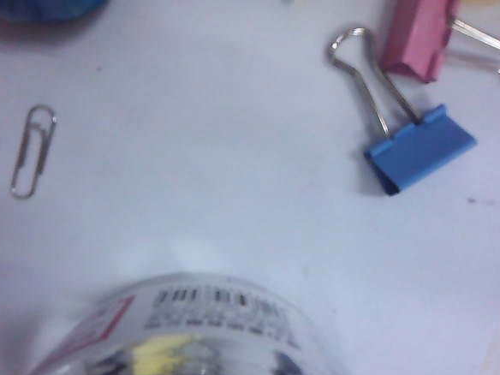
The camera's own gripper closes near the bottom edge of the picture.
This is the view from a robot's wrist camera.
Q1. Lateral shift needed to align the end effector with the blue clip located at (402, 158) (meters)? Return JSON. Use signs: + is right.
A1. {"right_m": 0.055}

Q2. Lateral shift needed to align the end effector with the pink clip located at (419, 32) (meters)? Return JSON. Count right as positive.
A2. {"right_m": 0.058}

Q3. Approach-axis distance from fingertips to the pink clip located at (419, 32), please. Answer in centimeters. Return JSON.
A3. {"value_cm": 5.2}

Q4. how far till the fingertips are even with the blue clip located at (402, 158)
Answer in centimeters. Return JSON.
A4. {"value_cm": 4.0}

